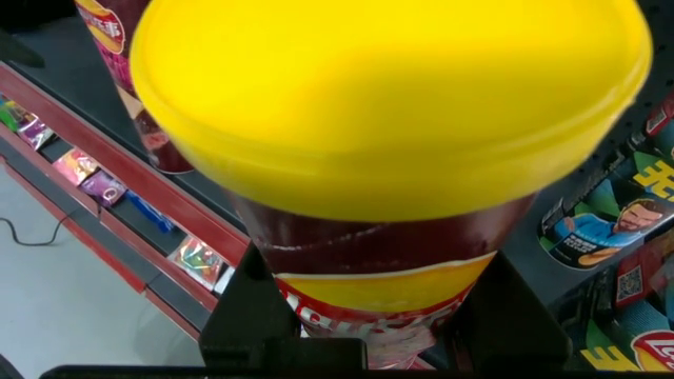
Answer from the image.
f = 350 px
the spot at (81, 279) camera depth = 113 centimetres.
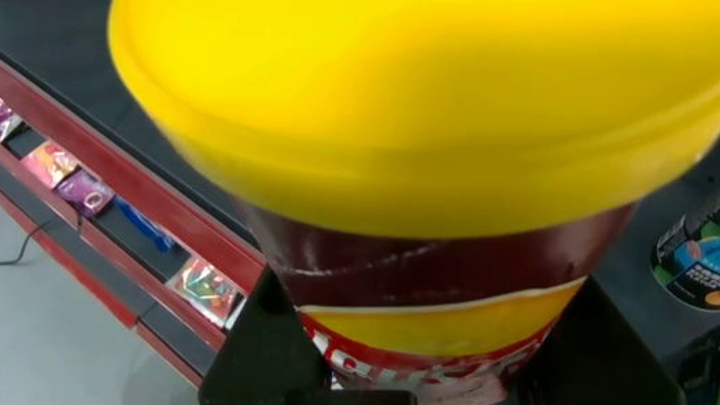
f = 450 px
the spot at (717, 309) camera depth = 31 centimetres.
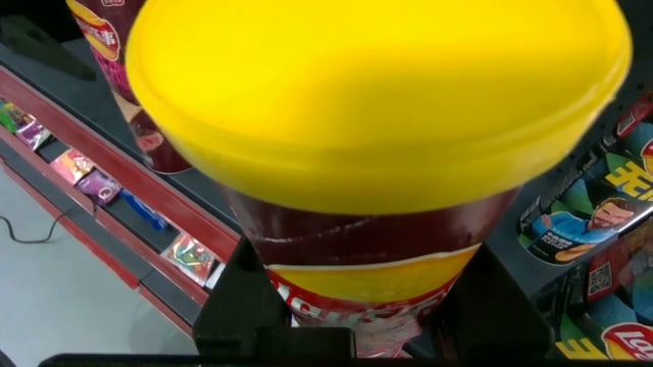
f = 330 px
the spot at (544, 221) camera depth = 32 centimetres.
